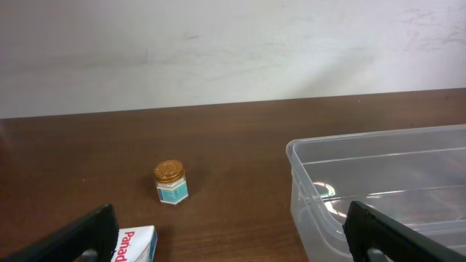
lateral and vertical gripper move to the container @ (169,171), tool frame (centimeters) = 8.4 to the left and 11.0 down
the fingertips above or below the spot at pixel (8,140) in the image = below
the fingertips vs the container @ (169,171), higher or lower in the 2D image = lower
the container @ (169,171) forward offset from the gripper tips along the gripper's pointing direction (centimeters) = 18.3
